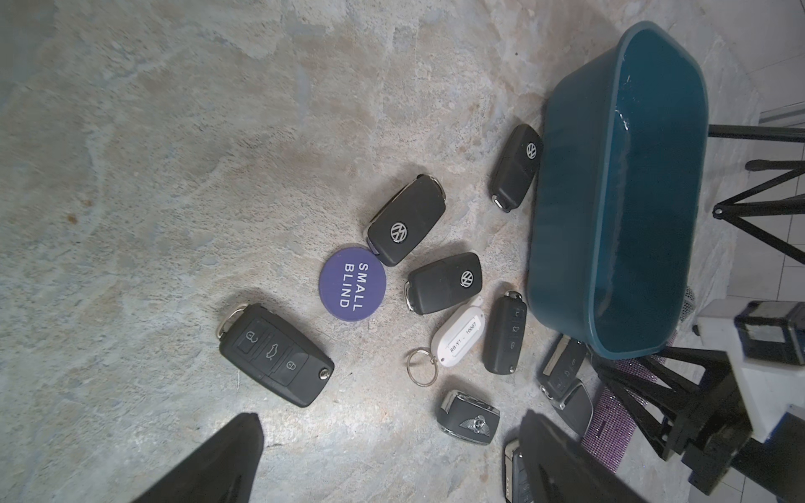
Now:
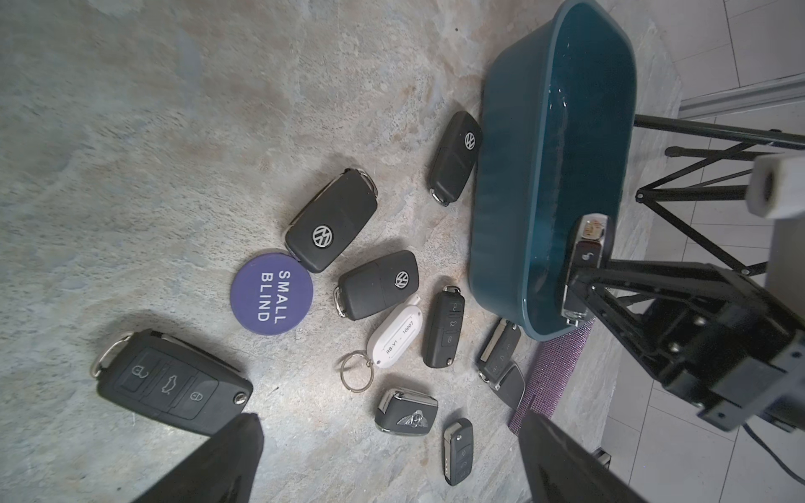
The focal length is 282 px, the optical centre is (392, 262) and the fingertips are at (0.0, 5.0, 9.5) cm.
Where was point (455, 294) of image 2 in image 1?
[517, 300]
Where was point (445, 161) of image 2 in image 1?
[507, 169]
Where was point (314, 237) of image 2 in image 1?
[391, 233]
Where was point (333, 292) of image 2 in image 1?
[403, 288]
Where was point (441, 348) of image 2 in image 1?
[504, 354]
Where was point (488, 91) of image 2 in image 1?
[550, 108]
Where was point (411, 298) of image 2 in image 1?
[474, 299]
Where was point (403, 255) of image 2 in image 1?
[468, 256]
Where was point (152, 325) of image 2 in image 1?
[259, 301]
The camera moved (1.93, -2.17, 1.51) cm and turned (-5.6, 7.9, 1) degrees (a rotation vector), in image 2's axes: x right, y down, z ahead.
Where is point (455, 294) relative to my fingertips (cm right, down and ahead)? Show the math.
Same point in image 1: (517, 300)
Lens distortion: small
Without the rotation = (517, 300) rotated by (5.6, -7.9, -1) degrees = (472, 269)
Disparity in y = 269 - 294 = -25 px
Pixels from centre = 269 - 262 = 7 px
Depth = (focal length * move down - pixels from centre * move ahead) / disparity = (282 * (-2.17) - 7 * 1.51) / (-25) = (-611.94 - 10.57) / (-25) = -622.51 / (-25) = 24.9 cm
Right of the camera ~ 5.6 cm
Down from the camera ~ 2.6 cm
Offset = (right, down, depth) - fingertips = (5.6, 2.6, 24.9) - (0.0, 5.0, 9.5) = (5.6, -2.4, 15.4) cm
Between the fingers? no
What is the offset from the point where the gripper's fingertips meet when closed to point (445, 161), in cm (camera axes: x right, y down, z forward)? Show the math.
Same point in image 1: (507, 169)
Lens distortion: small
Without the rotation = (507, 169) rotated by (5.6, -7.9, -1) degrees = (465, 141)
Disparity in x = 465 - 445 = 20 px
Pixels from centre = 465 - 392 = 73 px
Depth = (focal length * move right - pixels from centre * move ahead) / disparity = (282 * 1.93 - 73 * 1.51) / 20 = (544.26 - 110.23) / 20 = 434.03 / 20 = 21.7 cm
Right of the camera ~ 4.1 cm
Down from the camera ~ -7.3 cm
Offset = (right, down, depth) - fingertips = (4.1, -7.3, 21.7) - (0.0, 5.0, 9.5) = (4.1, -12.3, 12.2) cm
Between the fingers? no
